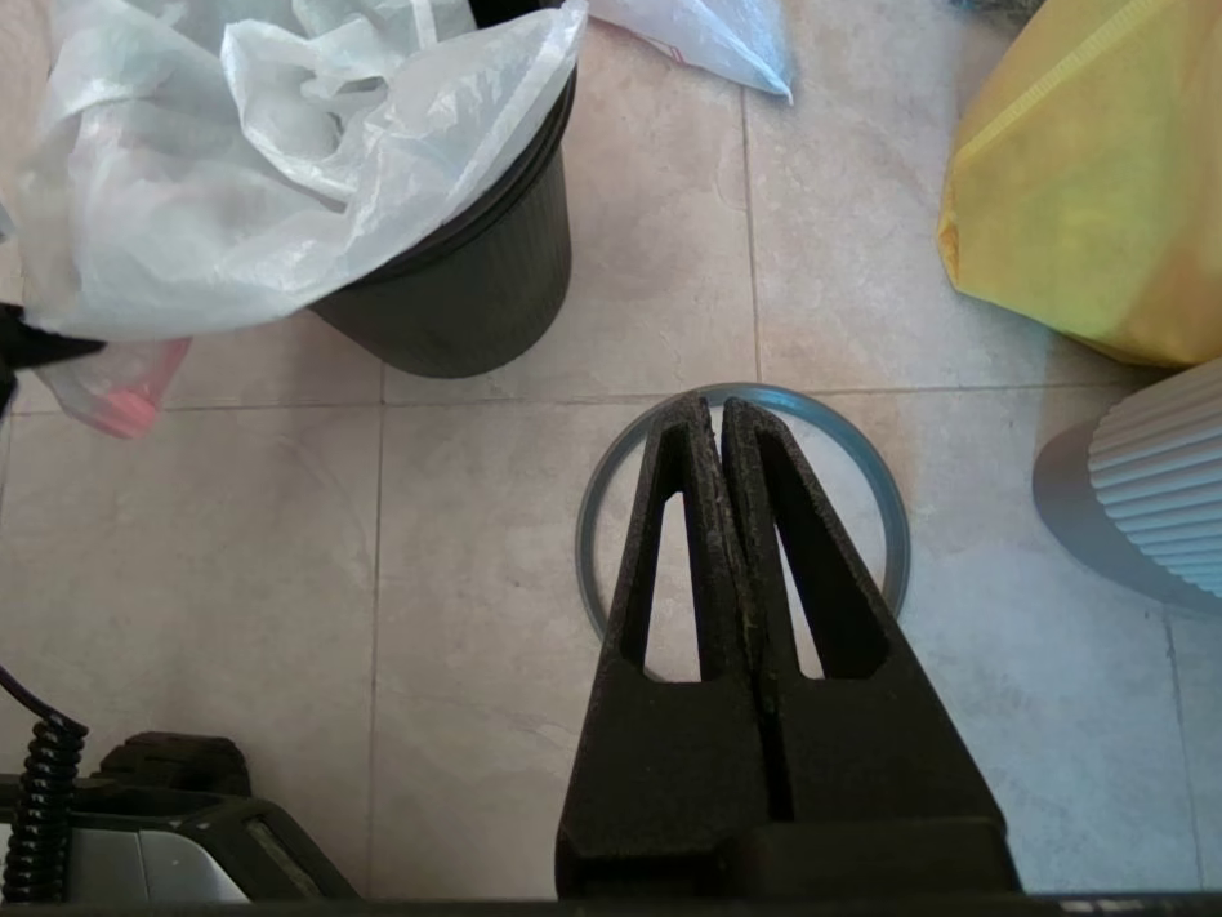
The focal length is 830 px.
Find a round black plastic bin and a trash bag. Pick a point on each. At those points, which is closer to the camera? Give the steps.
Round black plastic bin: at (451, 308), depth ≈ 48.4 cm
Trash bag: at (280, 125), depth ≈ 43.7 cm
Comparison: 43.7 < 48.4
Answer: trash bag
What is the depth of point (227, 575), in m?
0.633
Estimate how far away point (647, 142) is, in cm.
68.7
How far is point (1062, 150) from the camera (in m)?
0.538
